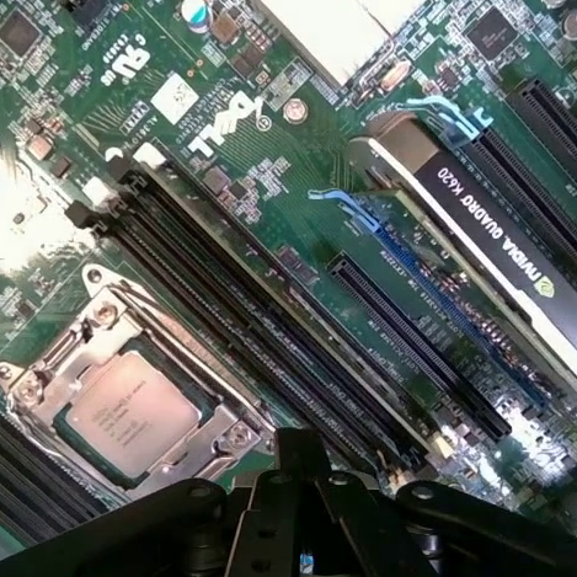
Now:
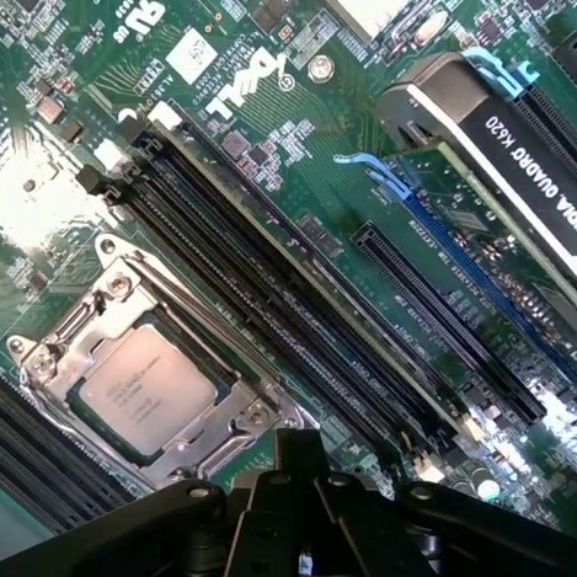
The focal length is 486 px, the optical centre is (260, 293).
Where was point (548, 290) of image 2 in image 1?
[500, 320]
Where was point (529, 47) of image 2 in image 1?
[485, 93]
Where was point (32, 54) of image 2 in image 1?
[23, 96]
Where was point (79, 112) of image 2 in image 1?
[67, 149]
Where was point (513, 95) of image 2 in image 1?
[470, 137]
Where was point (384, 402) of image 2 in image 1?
[360, 422]
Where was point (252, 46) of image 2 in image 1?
[231, 89]
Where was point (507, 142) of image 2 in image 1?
[457, 190]
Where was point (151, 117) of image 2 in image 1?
[137, 157]
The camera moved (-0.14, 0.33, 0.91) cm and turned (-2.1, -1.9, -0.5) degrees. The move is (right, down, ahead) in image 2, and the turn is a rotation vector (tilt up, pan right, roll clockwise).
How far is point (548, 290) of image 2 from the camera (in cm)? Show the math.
Same point in image 1: (500, 320)
Lens distortion: small
Without the rotation = (500, 320) rotated by (2.1, 1.9, 0.5) degrees = (520, 305)
Disparity in x = 520 - 548 = -28 px
Pixels from centre = 520 - 260 = 260 px
Depth = (focal length * move right - pixels from centre * move ahead) / disparity = (486 * (-0.14) - 260 * 0.91) / (-28) = (-68.04 - 236.6) / (-28) = -304.64 / (-28) = 10.9 cm
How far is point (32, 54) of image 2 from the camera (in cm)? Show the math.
Same point in image 1: (23, 96)
Lens distortion: small
Without the rotation = (23, 96) rotated by (2.1, 1.9, 0.5) degrees = (41, 76)
Disparity in y = 76 - 54 = 22 px
Pixels from centre = 76 - 293 = -217 px
Depth = (focal length * move down - pixels from centre * move ahead) / disparity = (486 * 0.33 - (-217) * 0.91) / 22 = (160.38 - (-197.47)) / 22 = 357.85 / 22 = 16.3 cm
